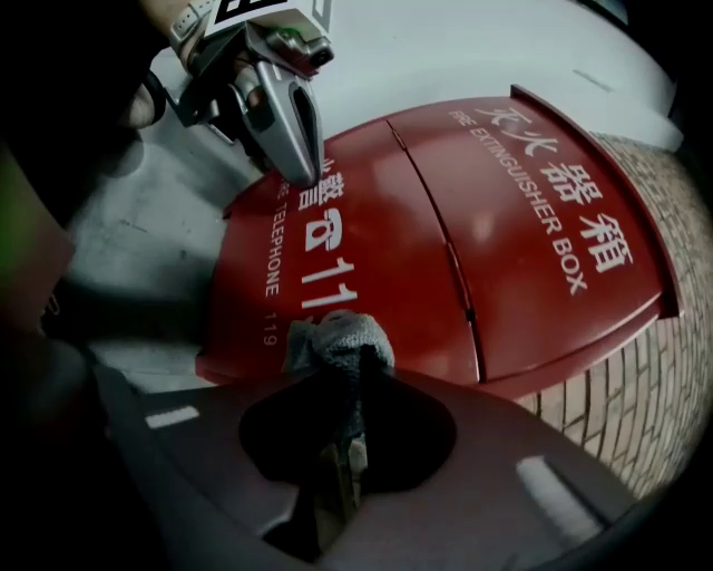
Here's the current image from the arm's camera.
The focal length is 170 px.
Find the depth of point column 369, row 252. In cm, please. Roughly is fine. ~13 cm
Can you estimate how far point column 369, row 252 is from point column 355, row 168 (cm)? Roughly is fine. ~11 cm
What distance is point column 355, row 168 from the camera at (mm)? ~166 mm
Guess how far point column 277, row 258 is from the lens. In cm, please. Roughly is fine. ~17 cm
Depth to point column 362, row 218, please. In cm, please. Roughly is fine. ~14 cm
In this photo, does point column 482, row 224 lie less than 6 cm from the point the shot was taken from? Nope
